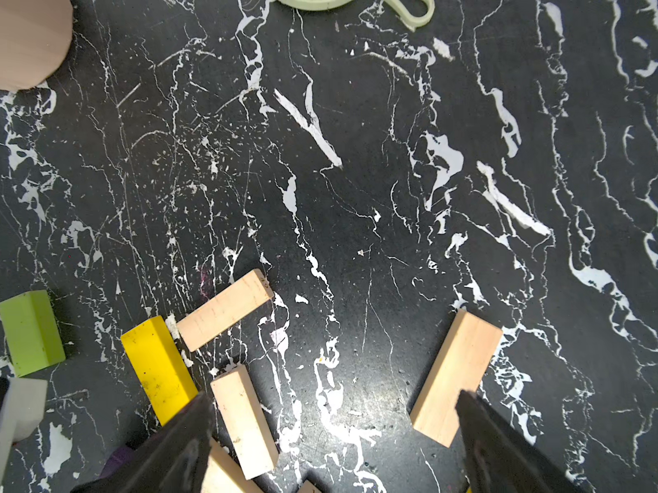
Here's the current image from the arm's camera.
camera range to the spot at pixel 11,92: 25.8 cm
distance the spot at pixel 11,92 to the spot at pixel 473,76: 40.1 cm
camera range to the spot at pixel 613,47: 20.4 cm
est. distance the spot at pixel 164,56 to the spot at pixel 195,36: 3.2 cm
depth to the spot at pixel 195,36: 24.1 cm
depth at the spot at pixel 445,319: 21.3 cm
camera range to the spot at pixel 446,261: 21.4 cm
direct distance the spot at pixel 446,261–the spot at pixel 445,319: 4.2 cm
